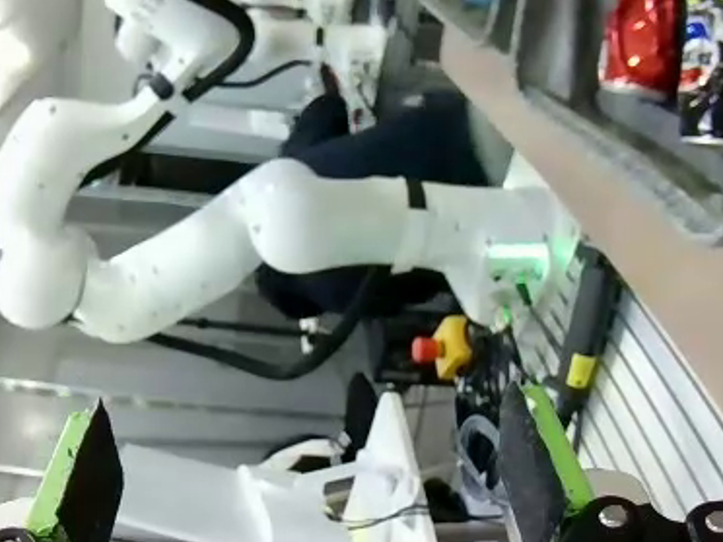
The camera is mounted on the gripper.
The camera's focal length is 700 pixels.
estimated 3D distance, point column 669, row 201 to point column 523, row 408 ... 26.4 cm.
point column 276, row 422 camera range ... 391.7 cm.
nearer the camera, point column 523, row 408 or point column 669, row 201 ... Point column 523, row 408.
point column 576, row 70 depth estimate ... 52.5 cm.
